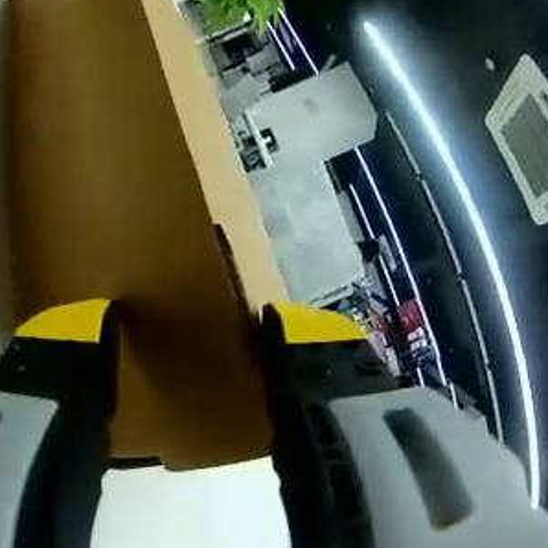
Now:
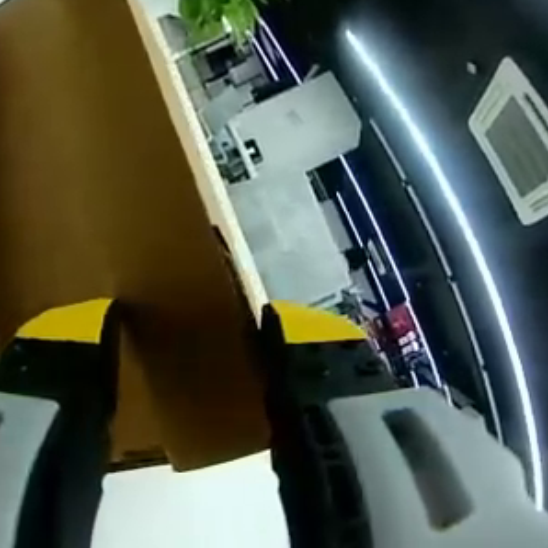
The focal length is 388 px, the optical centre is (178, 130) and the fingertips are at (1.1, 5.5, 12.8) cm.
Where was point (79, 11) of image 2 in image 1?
[92, 1]
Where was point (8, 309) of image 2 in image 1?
[37, 301]
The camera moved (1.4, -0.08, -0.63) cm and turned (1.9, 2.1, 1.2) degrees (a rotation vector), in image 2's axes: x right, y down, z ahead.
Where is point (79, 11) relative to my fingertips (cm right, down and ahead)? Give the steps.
In image 1: (92, 1)
Lens distortion: too large to triangulate
Depth ≈ 19.5 cm
Right of the camera ≈ -5.2 cm
Down from the camera ≈ -6.3 cm
From the fingertips = (right, down, depth) - fingertips = (-5.2, -6.3, 19.5) - (1.1, 5.5, 12.8) = (-6.3, -11.8, 6.7) cm
Is that point where the fingertips would close? no
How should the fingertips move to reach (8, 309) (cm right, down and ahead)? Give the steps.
In image 1: (37, 301)
Lens distortion: too large to triangulate
Depth ≈ 14.3 cm
Right of the camera ≈ -7.4 cm
Down from the camera ≈ 7.8 cm
From the fingertips = (right, down, depth) - fingertips = (-7.4, 7.8, 14.3) - (1.1, 5.5, 12.8) = (-8.5, 2.3, 1.5) cm
Is that point where the fingertips would close? no
